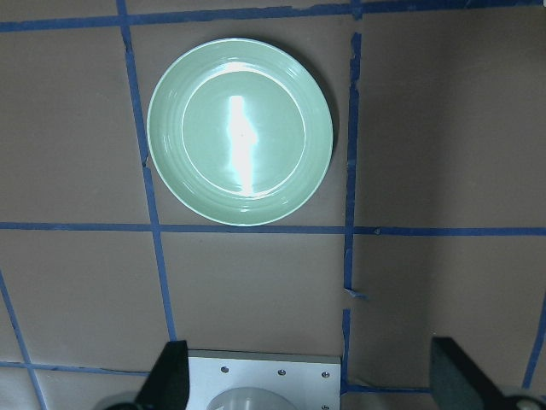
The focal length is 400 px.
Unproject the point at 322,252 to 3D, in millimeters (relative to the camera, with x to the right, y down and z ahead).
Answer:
(58, 56, 481)

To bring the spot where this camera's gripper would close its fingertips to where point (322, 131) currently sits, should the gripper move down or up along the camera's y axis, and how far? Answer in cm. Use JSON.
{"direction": "up", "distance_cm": 13.7}

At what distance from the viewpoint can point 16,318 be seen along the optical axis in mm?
565

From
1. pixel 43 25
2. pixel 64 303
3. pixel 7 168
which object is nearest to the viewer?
pixel 43 25

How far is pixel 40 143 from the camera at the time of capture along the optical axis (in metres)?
0.465

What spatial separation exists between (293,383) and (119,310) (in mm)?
258

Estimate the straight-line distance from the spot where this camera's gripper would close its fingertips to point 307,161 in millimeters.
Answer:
295

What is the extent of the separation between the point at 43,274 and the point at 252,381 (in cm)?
32.0

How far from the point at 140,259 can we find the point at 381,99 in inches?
13.77

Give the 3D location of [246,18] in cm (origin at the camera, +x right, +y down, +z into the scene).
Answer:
(-2.8, -18.7, 39.3)

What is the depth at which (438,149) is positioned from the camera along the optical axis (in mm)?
423

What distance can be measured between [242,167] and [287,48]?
0.444 feet

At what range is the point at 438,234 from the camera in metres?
0.459

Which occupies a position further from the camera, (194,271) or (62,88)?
(194,271)

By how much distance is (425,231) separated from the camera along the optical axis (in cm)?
45.9

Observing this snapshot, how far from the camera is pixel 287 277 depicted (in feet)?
1.636

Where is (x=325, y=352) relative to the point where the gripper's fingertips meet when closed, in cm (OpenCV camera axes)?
(5.5, 13.9, 37.3)

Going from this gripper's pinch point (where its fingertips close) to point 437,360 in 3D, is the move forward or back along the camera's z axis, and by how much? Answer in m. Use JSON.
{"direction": "back", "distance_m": 0.020}

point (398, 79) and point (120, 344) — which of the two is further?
point (120, 344)

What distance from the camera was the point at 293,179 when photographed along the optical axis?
0.444 m

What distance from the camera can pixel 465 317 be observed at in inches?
19.52

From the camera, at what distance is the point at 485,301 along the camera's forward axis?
48.5 cm

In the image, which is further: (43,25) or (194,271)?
(194,271)

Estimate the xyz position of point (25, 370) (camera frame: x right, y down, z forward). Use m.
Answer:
(-0.383, 0.250, 0.603)

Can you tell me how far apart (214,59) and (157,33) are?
6.6cm

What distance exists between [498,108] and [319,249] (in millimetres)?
244

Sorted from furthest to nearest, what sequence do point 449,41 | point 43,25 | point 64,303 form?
1. point 64,303
2. point 43,25
3. point 449,41
